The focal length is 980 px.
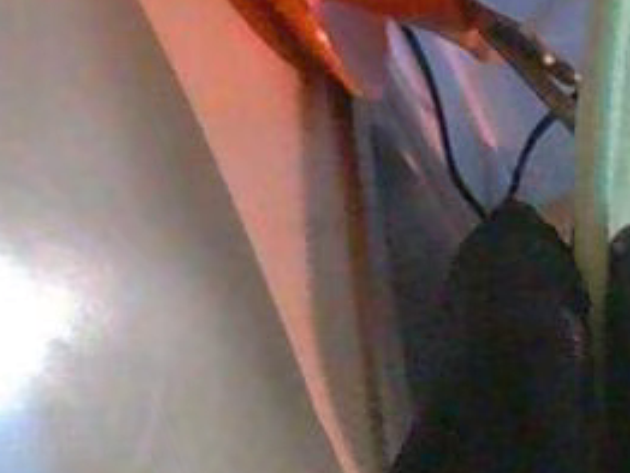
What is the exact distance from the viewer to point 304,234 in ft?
0.916

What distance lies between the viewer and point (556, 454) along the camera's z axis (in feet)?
0.207

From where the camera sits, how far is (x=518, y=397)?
66mm

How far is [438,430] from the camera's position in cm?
6.6

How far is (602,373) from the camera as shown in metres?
0.076

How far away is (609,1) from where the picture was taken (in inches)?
3.57

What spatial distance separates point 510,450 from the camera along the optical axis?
0.208ft

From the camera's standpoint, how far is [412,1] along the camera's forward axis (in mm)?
325
